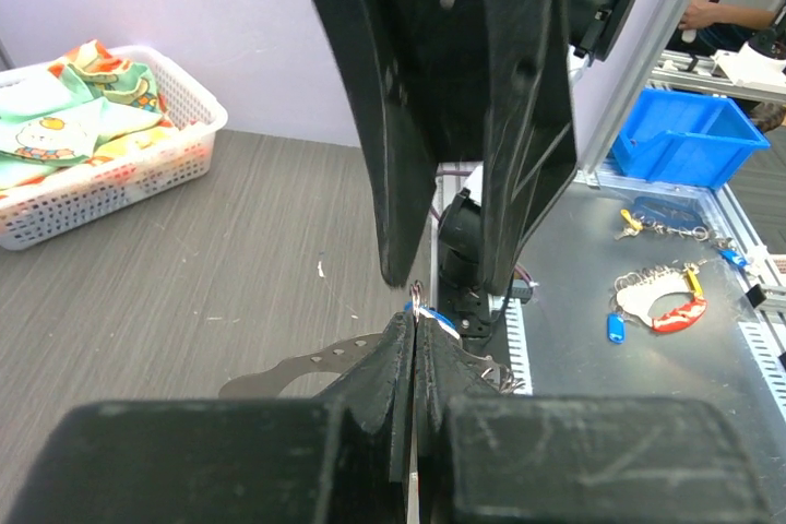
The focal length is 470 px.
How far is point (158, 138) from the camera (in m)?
0.718
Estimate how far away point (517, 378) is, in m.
0.584
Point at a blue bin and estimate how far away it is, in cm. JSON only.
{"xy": [688, 139], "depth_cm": 81.5}
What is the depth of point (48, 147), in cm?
60.3
